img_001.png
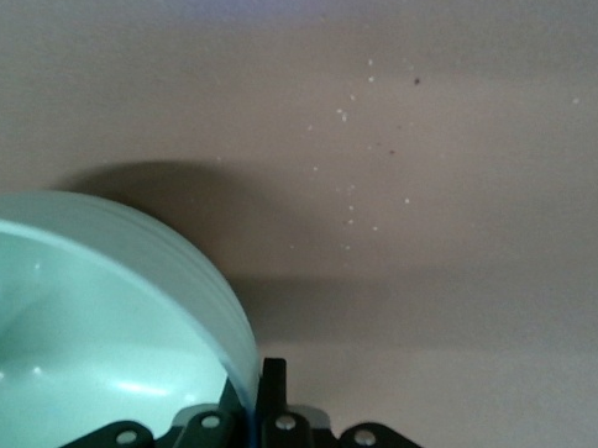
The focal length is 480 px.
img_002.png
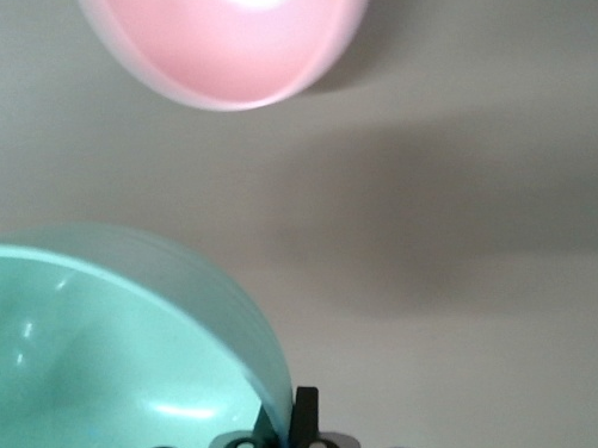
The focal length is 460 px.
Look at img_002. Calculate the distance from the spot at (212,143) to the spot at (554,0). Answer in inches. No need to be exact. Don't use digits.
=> Eight inches.
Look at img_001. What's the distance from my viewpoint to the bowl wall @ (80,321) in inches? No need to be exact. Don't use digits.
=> Seven inches.
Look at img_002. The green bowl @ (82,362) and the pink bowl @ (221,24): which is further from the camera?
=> The pink bowl.
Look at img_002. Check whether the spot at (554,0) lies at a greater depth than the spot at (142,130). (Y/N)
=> N.
